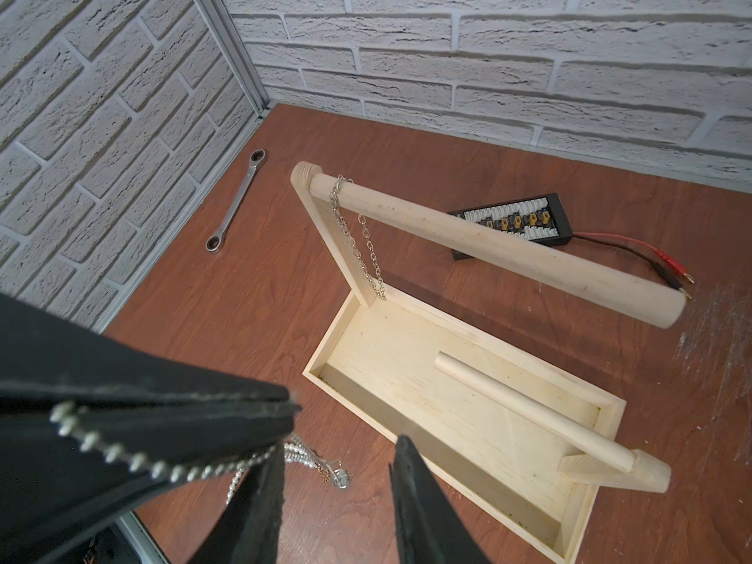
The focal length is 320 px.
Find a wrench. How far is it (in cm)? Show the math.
Location: (215, 241)
Opposite edges: (210, 251), (261, 149)
Apparent span = √((261 − 210)² + (251 − 149)²) = 114 px
Physical span ≈ 22.5 cm
Distance from the camera = focal length × physical span / apparent span = 320 × 22.5 / 114 = 63.2 cm
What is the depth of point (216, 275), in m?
0.551
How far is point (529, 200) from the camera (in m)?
0.436
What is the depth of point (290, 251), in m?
0.530
